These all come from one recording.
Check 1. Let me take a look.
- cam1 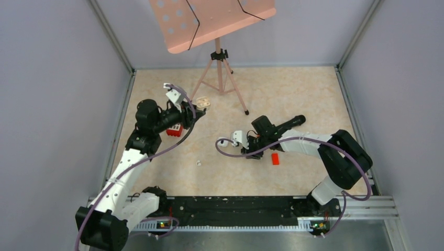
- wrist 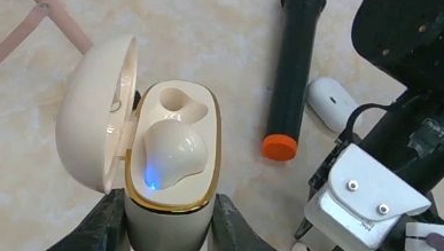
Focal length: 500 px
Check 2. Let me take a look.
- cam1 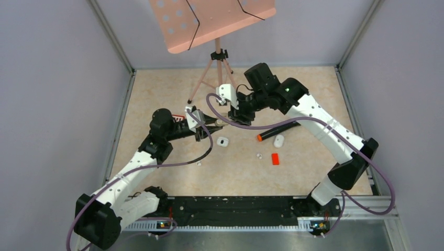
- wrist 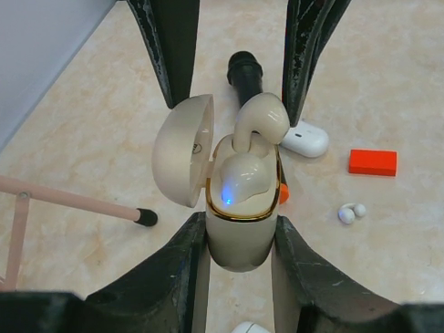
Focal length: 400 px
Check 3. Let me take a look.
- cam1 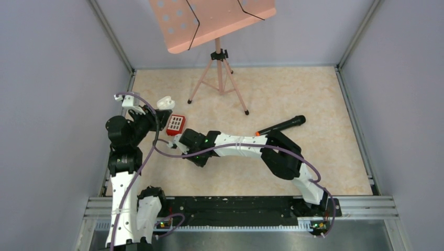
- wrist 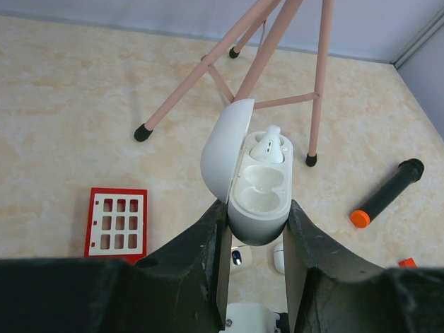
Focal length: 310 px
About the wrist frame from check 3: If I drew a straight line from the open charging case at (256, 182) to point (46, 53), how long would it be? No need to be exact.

Straight line: 502 millimeters.

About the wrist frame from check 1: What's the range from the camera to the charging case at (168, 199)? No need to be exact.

109 millimeters, roughly.

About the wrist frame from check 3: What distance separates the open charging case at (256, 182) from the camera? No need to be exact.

About 124 millimeters from the camera.

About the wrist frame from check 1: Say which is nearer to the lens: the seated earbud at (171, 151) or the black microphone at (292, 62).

The seated earbud is nearer the lens.

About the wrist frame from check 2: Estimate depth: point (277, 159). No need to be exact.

That's 134 millimeters.

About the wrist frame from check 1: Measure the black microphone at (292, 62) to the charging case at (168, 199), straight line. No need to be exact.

Around 426 millimeters, point to point.

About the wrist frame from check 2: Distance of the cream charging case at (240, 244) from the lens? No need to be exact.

114 millimeters, roughly.

